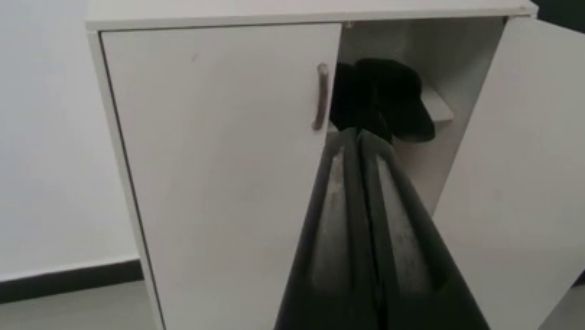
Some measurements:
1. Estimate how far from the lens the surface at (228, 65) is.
43.5 cm
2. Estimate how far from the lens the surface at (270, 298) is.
72.1 cm
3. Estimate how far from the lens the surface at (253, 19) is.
41.2 cm
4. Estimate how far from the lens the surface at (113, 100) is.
42.8 cm
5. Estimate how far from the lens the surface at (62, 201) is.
80.0 cm
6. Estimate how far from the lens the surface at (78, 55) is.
64.7 cm
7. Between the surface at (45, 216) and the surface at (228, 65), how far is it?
54.7 cm
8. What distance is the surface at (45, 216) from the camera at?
81.3 cm
